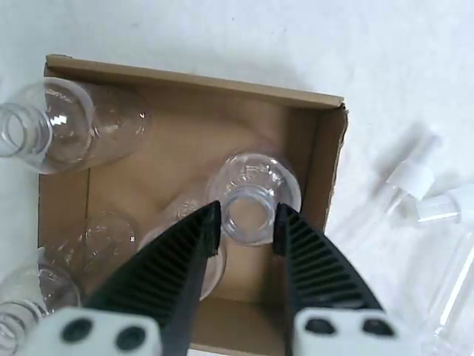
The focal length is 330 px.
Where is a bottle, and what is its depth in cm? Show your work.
Location: (61, 125)
Edges: (74, 82), (74, 168)
Size in pixels = 168 − 82 = 86 px
Actual size ≈ 4.2 cm
Depth = focal length × actual size ÷ size in pixels = 330 × 4.2 ÷ 86 = 16.1 cm
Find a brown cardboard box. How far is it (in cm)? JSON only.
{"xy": [206, 118], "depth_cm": 22.9}
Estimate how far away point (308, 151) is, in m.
0.228
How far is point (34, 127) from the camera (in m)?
0.146
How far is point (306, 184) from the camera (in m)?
0.230
